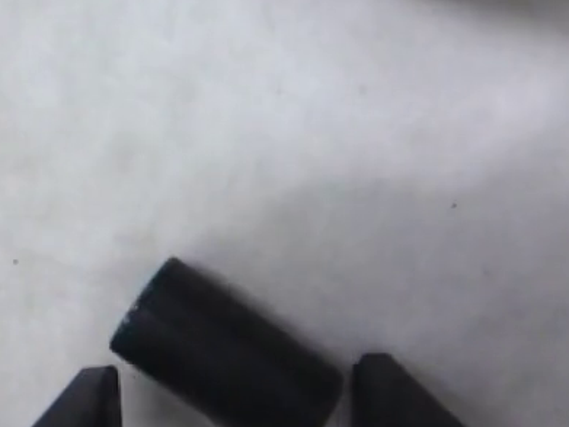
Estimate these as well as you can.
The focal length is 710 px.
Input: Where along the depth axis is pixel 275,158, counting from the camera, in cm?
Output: 11.6
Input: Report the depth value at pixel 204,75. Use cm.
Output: 11.4
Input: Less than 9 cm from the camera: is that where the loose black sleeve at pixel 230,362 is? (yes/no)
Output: no
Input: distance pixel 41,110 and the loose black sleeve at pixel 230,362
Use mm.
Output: 53
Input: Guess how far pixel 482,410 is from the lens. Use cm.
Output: 12.3
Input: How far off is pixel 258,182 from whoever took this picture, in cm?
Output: 11.8
